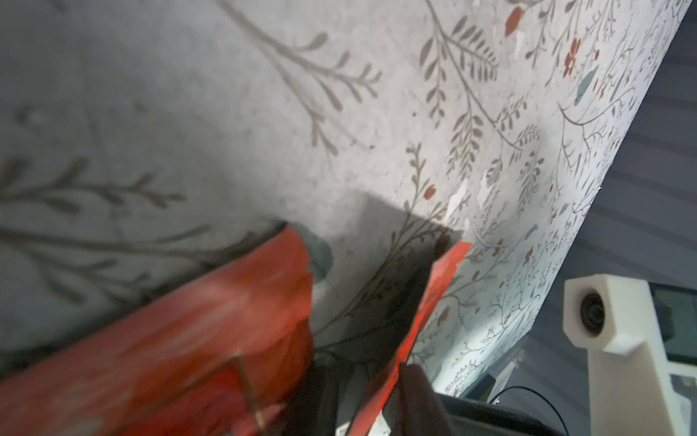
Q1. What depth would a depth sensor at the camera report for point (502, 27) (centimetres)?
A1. 9.7

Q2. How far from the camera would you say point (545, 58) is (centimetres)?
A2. 12.9

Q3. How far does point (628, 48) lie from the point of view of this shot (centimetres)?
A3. 22.7

